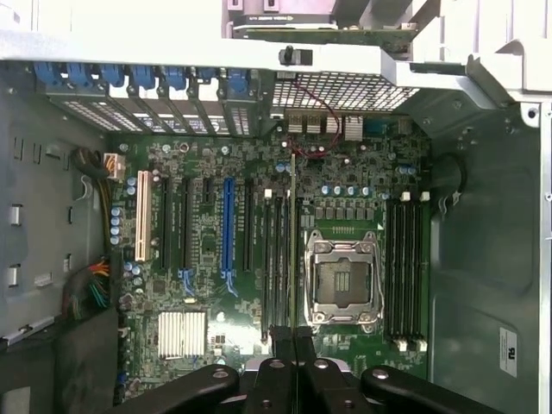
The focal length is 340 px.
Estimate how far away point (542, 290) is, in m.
0.201
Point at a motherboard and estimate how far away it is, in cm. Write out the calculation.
Location: (208, 210)
Edge pixels: (122, 266), (429, 246)
Apparent size = √((429 − 122)² + (266 − 246)²) = 308 px
Actual size ≈ 30.7 cm
Depth = focal length × actual size ÷ apparent size = 340 × 30.7 ÷ 308 = 33.9 cm
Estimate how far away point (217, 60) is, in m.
0.191
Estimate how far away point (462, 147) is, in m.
0.293
